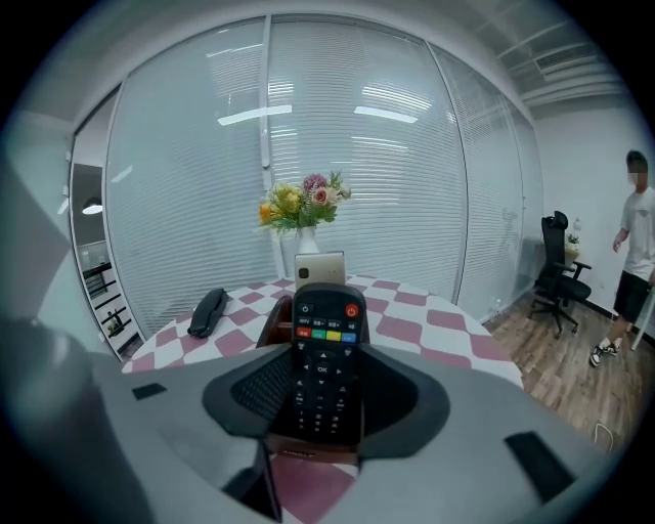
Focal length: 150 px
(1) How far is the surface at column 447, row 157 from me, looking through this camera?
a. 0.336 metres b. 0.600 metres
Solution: b.
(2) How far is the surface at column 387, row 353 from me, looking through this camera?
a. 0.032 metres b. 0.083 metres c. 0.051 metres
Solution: b.
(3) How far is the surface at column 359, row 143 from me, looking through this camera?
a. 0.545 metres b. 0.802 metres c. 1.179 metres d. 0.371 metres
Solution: a.
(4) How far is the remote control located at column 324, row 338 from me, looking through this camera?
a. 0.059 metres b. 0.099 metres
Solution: b.
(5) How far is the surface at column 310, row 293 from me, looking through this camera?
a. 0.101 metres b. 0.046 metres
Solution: a.
